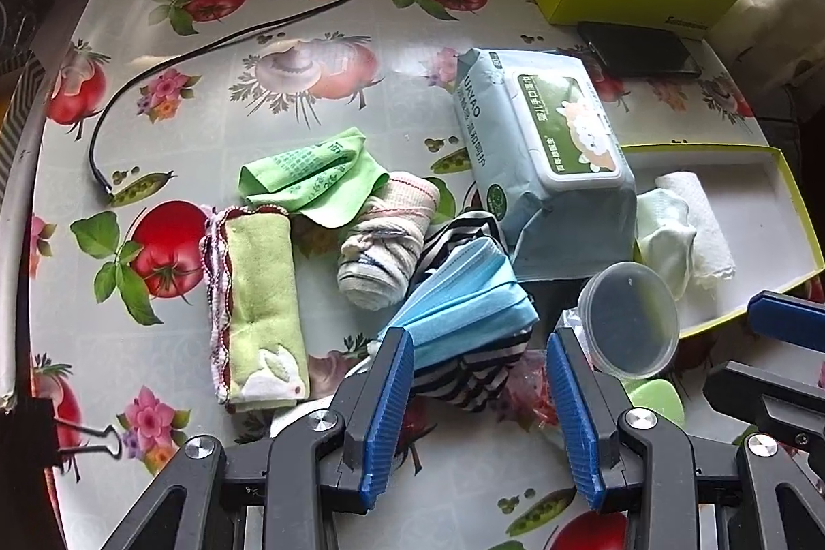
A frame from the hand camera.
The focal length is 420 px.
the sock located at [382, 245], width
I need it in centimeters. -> 4.3 centimeters
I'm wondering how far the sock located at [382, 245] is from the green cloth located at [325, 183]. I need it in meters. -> 0.064 meters
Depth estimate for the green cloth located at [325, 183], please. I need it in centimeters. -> 25.5 centimeters
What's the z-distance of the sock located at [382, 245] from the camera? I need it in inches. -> 9.0 inches
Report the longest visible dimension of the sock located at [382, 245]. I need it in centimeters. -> 8.4 centimeters
